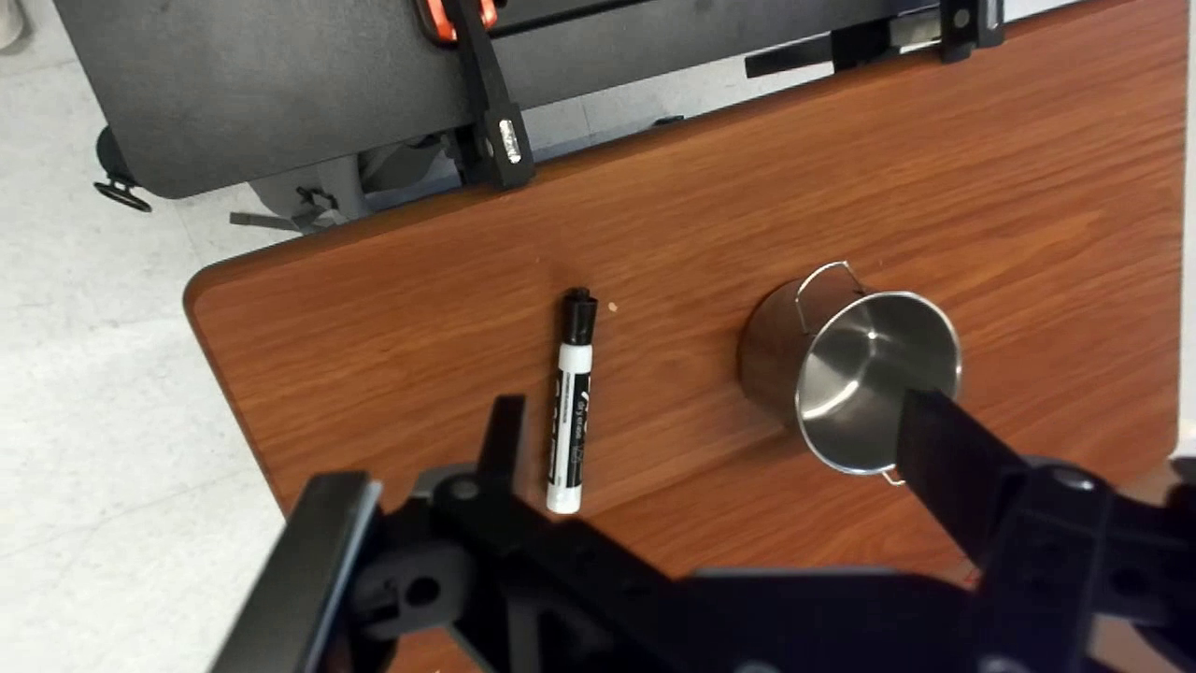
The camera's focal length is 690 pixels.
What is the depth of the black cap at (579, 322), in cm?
35.1
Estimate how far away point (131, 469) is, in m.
1.057
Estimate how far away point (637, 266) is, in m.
0.365
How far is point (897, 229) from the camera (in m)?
0.403
